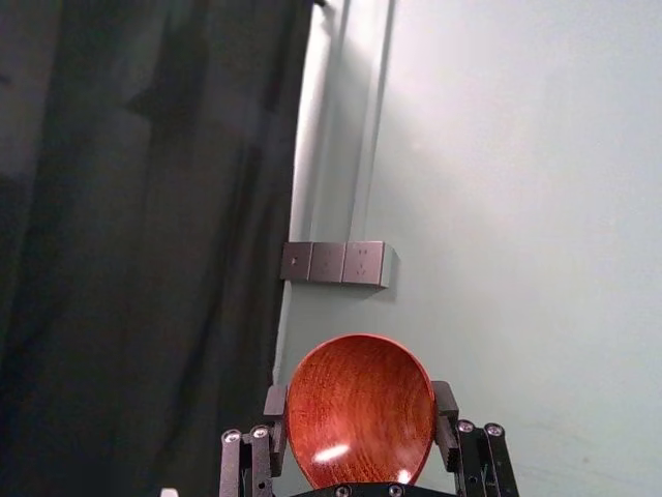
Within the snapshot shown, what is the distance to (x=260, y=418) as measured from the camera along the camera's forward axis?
2.855ft

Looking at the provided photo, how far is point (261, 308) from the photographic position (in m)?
0.909

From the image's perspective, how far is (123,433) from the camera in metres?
0.764

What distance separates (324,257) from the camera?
0.862 metres

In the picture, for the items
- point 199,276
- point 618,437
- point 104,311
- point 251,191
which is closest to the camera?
point 618,437

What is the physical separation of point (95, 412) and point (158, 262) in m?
0.293

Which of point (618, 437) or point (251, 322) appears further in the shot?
point (251, 322)

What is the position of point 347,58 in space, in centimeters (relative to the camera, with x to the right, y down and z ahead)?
(4.0, -45.4, 96.6)

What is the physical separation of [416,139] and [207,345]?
609mm

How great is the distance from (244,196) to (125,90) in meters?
0.302

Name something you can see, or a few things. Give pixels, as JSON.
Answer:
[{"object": "round bowl", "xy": [356, 409]}]

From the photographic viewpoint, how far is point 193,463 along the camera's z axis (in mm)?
833

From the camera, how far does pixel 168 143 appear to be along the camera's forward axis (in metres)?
0.810

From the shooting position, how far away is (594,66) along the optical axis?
0.661 meters

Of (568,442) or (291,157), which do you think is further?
(291,157)

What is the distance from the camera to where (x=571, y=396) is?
0.601m

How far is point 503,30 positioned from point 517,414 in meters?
0.684

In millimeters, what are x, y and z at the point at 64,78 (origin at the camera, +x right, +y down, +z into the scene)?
(-456, -294, 693)
